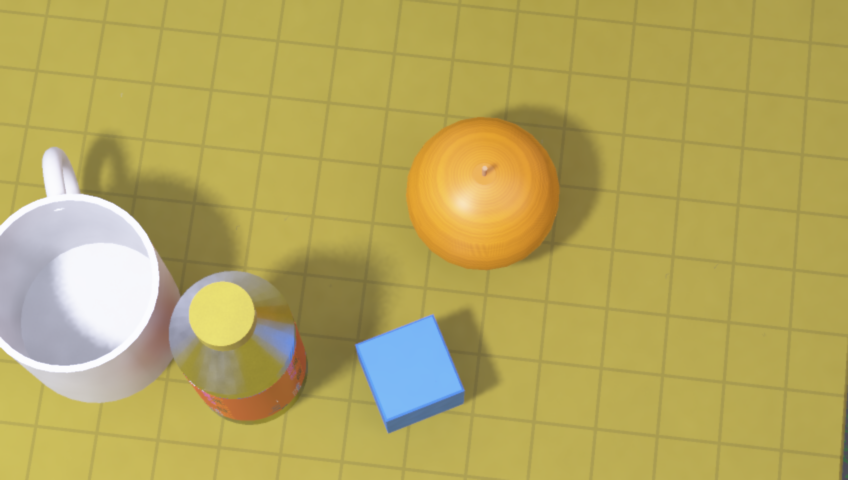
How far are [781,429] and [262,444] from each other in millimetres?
271

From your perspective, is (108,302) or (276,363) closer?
(276,363)

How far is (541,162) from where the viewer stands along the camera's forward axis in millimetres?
954

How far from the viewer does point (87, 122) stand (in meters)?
1.026

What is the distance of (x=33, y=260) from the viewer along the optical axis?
0.981 metres

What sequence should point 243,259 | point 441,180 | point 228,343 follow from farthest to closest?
1. point 243,259
2. point 441,180
3. point 228,343

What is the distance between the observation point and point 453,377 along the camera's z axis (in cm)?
94.6

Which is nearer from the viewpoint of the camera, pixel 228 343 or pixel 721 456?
pixel 228 343

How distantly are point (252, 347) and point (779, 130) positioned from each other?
0.329 m

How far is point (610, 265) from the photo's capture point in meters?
1.004

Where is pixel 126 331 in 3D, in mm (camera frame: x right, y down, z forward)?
(-157, 48, 993)

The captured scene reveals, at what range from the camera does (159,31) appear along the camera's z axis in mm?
1038

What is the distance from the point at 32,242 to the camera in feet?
3.151

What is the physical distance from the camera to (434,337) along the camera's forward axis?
951mm

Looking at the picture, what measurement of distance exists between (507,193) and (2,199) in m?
0.280

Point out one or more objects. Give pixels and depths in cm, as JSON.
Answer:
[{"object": "bottle", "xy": [239, 347], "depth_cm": 87.0}, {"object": "block", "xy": [410, 373], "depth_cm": 94.7}]

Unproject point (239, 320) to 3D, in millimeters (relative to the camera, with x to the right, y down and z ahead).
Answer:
(-84, 37, 856)

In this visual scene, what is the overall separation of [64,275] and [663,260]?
1.049ft
